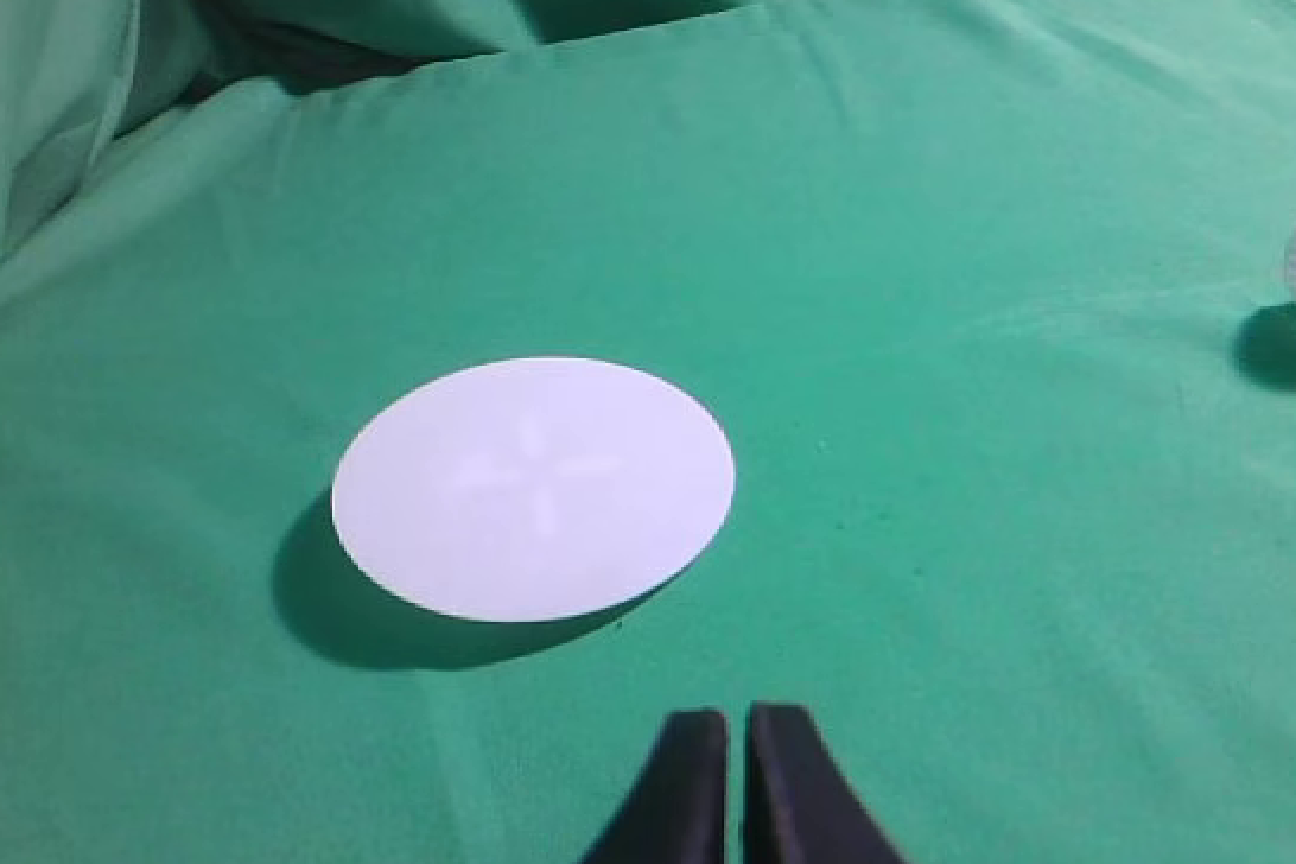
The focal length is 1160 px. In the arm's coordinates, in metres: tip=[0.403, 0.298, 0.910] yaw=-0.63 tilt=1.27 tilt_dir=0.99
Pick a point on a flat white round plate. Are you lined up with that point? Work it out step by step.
Flat white round plate: at (535, 490)
Where the gripper would land, going straight down: below the picture
Offset right in the picture ≈ -0.073 m
Offset up in the picture ≈ 0.194 m
Picture right, in the arm's axes = (cos(yaw), sin(yaw)) = (cos(-0.63), sin(-0.63)) = (0.808, -0.589)
Picture up, in the arm's axes = (-sin(yaw), cos(yaw)) = (0.589, 0.808)
Move = offset right × picture right + offset up × picture up = -0.073 × (0.808, -0.589) + 0.194 × (0.589, 0.808) = (0.055, 0.200) m
Target = tip + move = (0.403, 0.298) + (0.055, 0.200) = (0.458, 0.498) m
Length of the move = √(0.055² + 0.200²) = 0.207 m
Lined up (within 0.02 m)? 0.207 ≥ 0.02, so no
